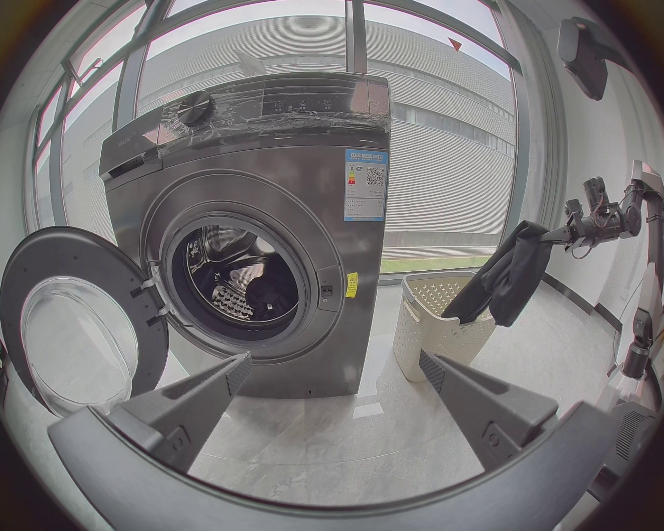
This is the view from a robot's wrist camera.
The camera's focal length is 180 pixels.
| point 426,232 z-depth | 116.5 centimeters |
| lens-to-point 399,117 distance | 83.0 centimeters |
| range to point 479,210 | 112.7 centimeters |
| measured depth of point 379,350 | 73.2 centimeters |
| Distance (point 426,232, point 318,415) | 122.2 centimeters |
| point 399,117 ↔ point 370,143 distance | 97.8 centimeters |
